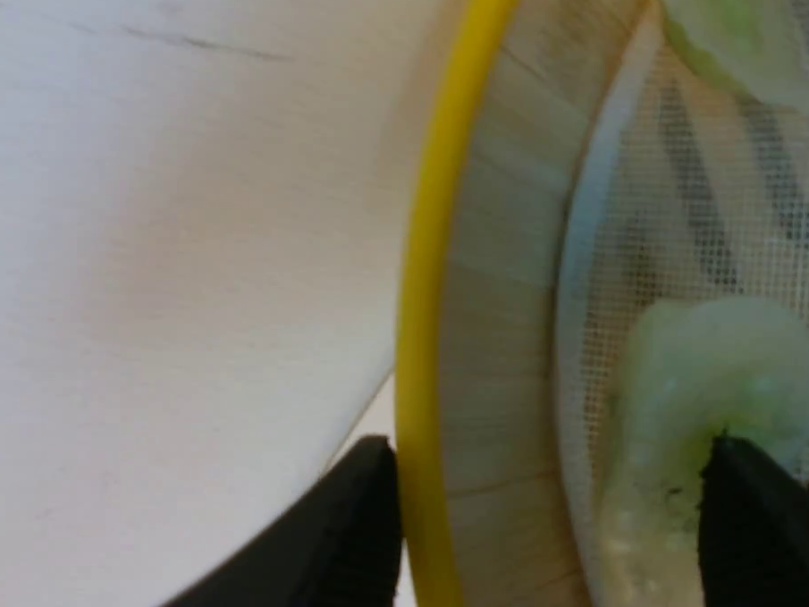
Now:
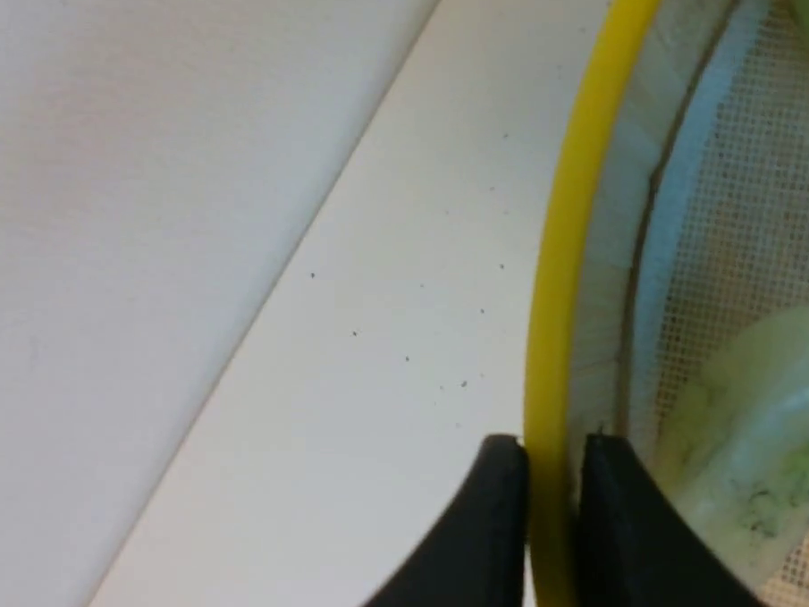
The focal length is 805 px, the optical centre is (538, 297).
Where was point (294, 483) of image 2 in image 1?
out of view
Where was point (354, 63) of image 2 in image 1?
hidden
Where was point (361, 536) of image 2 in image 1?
out of view
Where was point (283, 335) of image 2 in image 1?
hidden
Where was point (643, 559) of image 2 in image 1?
on the gripper
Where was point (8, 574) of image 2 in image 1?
out of view
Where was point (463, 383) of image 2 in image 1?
hidden
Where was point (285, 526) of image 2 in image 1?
out of view
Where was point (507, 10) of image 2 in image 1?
hidden
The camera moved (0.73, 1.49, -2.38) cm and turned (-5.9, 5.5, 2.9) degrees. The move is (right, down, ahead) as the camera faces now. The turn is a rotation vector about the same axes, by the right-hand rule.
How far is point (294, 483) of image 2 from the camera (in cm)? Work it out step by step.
Same point in image 1: out of view, so can't triangulate
Depth: about 20.9 cm
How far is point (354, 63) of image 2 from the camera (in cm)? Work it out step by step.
Same point in image 1: hidden, so can't triangulate
Depth: about 20.5 cm
